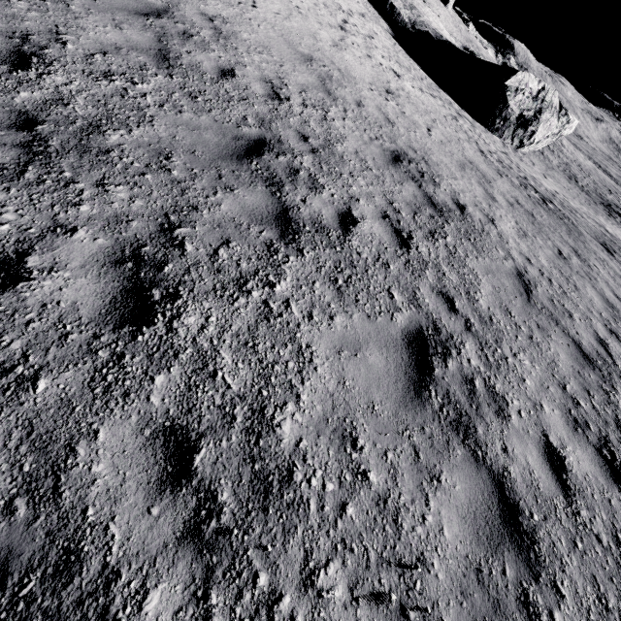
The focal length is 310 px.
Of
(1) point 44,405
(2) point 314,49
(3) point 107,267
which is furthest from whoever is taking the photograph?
(2) point 314,49

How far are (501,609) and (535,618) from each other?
0.34 meters

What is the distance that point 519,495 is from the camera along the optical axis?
315 cm

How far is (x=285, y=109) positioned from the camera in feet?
20.8

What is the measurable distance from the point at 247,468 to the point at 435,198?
689 centimetres

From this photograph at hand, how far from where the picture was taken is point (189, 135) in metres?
4.57

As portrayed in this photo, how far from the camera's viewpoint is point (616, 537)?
3314 millimetres

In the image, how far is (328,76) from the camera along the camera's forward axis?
8.76 meters

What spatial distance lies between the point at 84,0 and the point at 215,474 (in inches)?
314

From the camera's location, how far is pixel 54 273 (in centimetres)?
263

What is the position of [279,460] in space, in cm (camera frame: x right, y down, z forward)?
(-24, 119, 246)

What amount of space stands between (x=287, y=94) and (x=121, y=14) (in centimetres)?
322

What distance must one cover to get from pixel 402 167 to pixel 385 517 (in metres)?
7.18

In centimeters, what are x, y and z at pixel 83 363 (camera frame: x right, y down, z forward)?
(-169, 39, 231)

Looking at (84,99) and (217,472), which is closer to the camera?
(217,472)

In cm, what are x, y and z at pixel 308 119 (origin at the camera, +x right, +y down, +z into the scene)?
(-5, -403, 656)

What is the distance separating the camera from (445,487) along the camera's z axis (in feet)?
9.48

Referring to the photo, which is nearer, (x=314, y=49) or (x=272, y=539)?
(x=272, y=539)

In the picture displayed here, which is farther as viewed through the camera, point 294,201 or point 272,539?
point 294,201

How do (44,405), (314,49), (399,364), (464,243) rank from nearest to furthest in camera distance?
(44,405)
(399,364)
(464,243)
(314,49)

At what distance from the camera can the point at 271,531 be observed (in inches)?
85.3

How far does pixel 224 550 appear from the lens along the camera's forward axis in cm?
201

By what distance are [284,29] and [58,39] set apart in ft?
22.9
